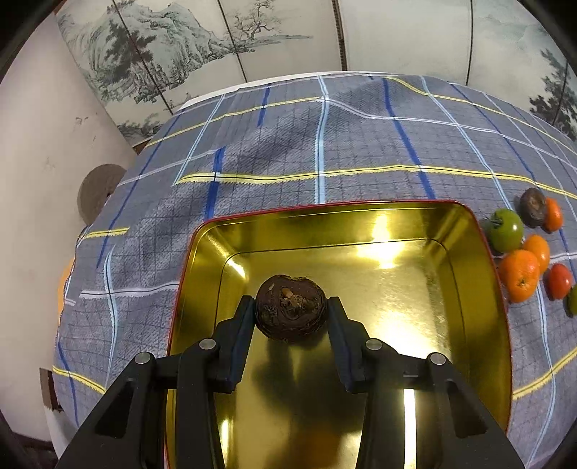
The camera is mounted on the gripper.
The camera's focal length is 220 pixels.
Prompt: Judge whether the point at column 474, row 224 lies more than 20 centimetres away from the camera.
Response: no

